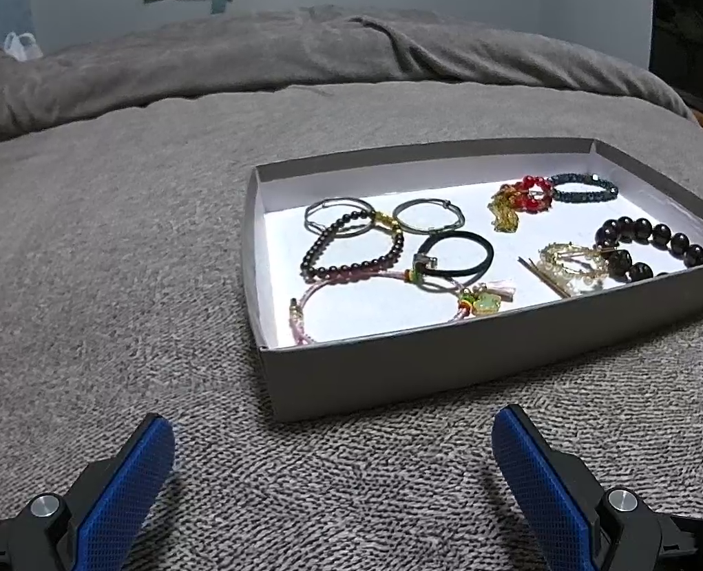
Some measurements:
[request] the depth at the surface at (223,15)? (Unit: mm) Reply in plain English.
[reply] Maybe 1097mm.
[request] Along the viewing direction, how far away is the spot located at (60,293)? (Unit: mm) Reply in plain English.
[reply] I'd say 216mm.
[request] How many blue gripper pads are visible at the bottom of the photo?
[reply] Two.
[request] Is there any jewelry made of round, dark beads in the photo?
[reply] Yes, there is.
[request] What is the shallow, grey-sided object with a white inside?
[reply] It is an open cardboard box or box lid.
[request] Give me the direct distance from the surface at (401,406) to the spot located at (60,293). (Unit: mm) Reply in plain English.
[reply] It's about 212mm.
